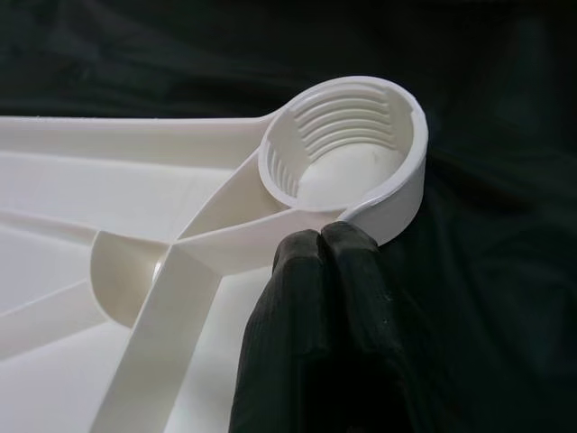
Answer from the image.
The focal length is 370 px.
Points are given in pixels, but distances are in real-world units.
1. Measure how far pixel (371,101) and pixel (379,113) are from each other.
5 mm
2. depth from camera for pixel (371,101)
111 mm
3. How far would I have to move to get from pixel (317,114) to pixel (223,186) in a straight line?
39 mm
4. What's the depth of pixel (223,186) in this frame?
117 mm
5. What's the range from the camera to pixel (317,114)?
118 mm
6. Pixel (379,113) — depth?
114 mm
